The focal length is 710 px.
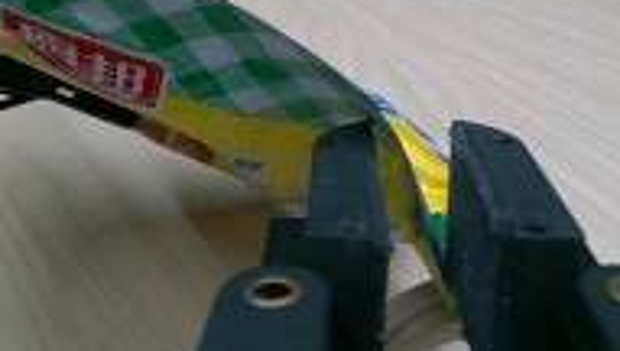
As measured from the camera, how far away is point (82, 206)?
11.57 inches

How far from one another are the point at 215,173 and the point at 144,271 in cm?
5.7

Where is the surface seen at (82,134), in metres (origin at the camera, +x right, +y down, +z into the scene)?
(-0.103, -0.019, 0.327)

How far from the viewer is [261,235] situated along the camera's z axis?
280 millimetres

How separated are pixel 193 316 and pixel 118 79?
141 mm

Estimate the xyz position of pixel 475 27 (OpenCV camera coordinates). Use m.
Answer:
(0.094, -0.084, 0.392)

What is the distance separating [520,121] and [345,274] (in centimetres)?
27.5

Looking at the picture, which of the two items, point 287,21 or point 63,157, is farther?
point 287,21

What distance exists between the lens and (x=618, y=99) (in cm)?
34.2

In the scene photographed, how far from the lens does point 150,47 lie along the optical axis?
105mm

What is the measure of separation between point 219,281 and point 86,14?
162mm

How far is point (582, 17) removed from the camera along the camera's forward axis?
399 millimetres

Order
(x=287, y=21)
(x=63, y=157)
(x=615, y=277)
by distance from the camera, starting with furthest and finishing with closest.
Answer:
1. (x=287, y=21)
2. (x=63, y=157)
3. (x=615, y=277)

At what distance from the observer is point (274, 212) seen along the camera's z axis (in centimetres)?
28.7

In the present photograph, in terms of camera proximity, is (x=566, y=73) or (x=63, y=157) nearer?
(x=63, y=157)

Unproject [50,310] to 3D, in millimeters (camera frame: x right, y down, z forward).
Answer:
(-91, 47, 257)

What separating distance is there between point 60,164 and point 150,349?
108mm

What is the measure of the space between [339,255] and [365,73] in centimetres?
29.3

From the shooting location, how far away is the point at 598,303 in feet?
0.223

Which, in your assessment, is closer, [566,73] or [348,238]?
[348,238]

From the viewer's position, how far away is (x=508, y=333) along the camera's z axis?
0.255 feet

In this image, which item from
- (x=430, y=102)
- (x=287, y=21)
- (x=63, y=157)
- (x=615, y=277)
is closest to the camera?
(x=615, y=277)

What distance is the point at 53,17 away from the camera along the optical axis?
119mm
